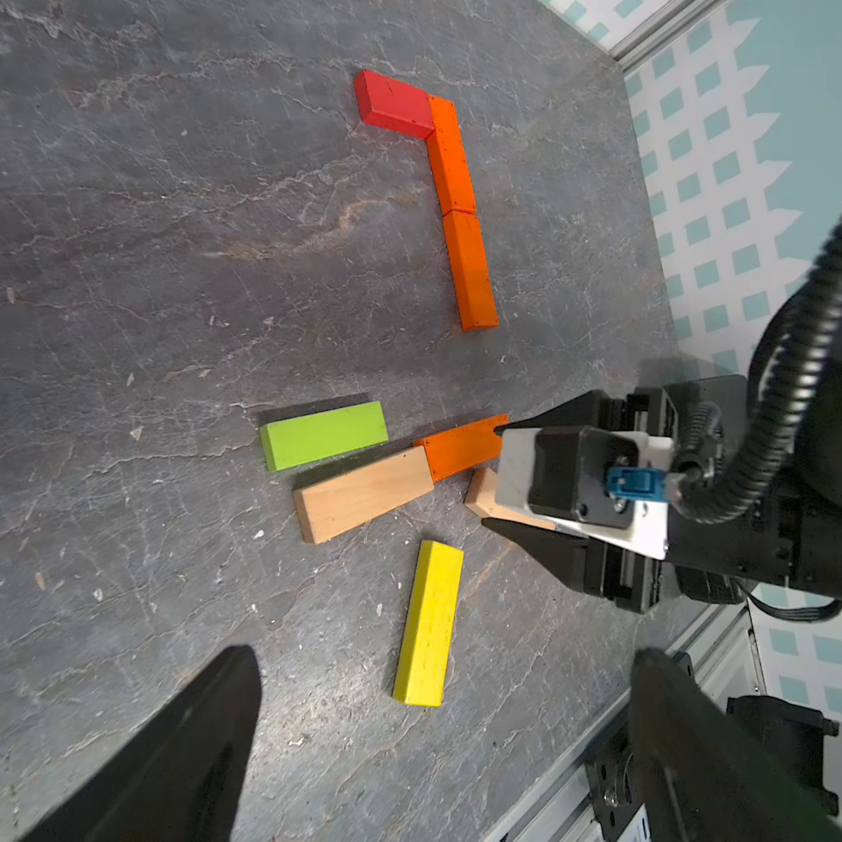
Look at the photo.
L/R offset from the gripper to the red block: left: 34 millimetres
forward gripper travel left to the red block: 342 millimetres
